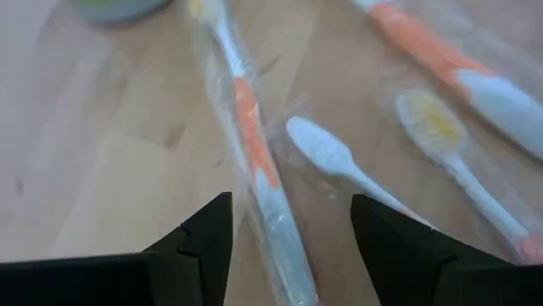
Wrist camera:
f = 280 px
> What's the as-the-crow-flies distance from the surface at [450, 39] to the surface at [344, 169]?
8.0 cm
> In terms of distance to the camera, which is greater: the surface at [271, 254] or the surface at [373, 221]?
the surface at [271, 254]
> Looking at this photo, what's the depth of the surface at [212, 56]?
15.6 cm
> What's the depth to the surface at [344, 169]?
12.3 cm
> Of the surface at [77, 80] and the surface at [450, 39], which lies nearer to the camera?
the surface at [450, 39]
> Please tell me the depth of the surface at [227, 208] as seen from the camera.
9.4 cm
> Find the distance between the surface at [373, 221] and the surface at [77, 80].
19.3 cm
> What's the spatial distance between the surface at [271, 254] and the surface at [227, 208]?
4.0 cm
